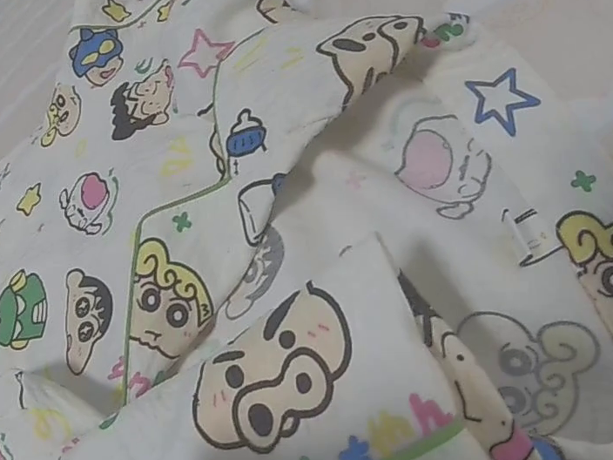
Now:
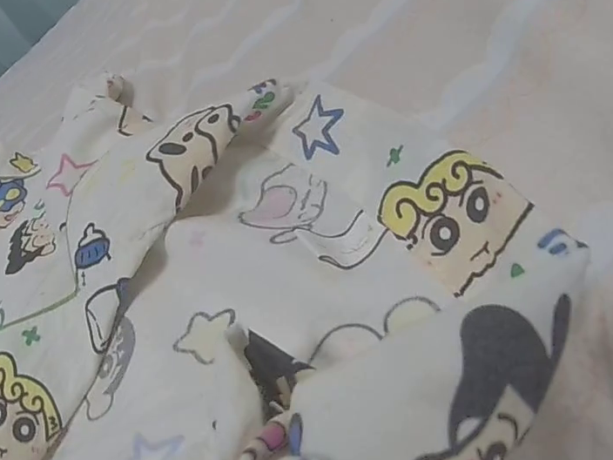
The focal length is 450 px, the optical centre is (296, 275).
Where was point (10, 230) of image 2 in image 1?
[108, 90]
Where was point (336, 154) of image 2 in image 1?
[511, 136]
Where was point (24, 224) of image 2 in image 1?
[126, 85]
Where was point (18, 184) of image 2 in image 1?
[112, 35]
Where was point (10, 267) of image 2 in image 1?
[117, 133]
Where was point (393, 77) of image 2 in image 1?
[563, 39]
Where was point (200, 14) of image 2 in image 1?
out of view
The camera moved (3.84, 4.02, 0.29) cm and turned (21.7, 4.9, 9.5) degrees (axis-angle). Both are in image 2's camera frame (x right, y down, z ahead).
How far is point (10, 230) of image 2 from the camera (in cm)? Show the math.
In image 1: (108, 90)
Lens distortion: too large to triangulate
Estimated depth ≈ 26.8 cm
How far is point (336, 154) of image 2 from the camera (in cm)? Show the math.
In image 1: (511, 136)
Lens distortion: too large to triangulate
Estimated depth ≈ 15.2 cm
